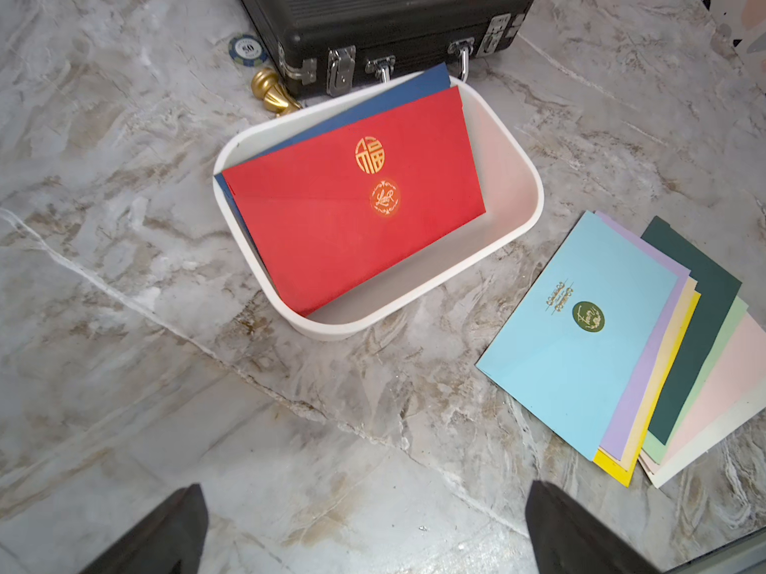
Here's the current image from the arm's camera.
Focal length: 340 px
Quick one: is the navy envelope at [411, 88] leftward of the tool tip? (Y/N)
N

Find the gripper displacement, left-right and up-down in the camera view, that aligns it with the storage box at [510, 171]. In centimeters, please. Positive means right and up.
(12.7, 5.8)

Euclidean distance, fingertips → the light blue envelope at [583, 342]? In centimeters, please.
29.9

how far do the fingers have to go forward to get to the navy envelope at [411, 88]
In centimeters, please.
25.9

What's the z-distance of the storage box from the camera? In centimeters, please.
29.5

